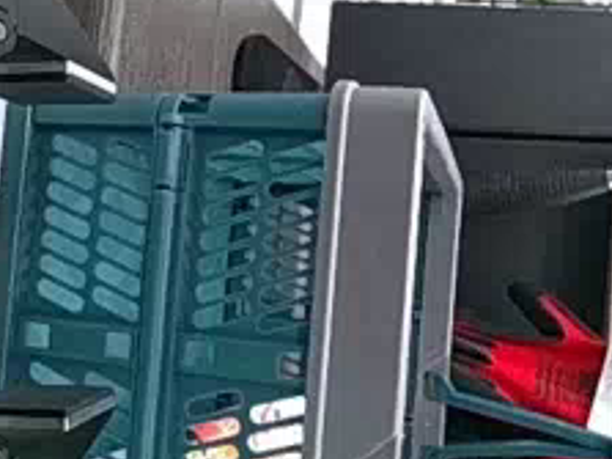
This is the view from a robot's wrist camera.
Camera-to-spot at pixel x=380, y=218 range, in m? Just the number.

0.199

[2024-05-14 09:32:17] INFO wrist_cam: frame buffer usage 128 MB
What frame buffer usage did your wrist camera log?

The log gives a frame buffer usage of 128 MB.

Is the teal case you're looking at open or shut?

Open

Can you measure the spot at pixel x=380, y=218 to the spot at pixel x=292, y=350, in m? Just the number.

0.068

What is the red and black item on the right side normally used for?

Protecting hands while working

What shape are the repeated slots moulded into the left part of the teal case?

Elongated with rounded ends

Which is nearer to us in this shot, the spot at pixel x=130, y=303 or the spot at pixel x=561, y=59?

spot at pixel x=130, y=303

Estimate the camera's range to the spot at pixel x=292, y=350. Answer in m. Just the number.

0.232

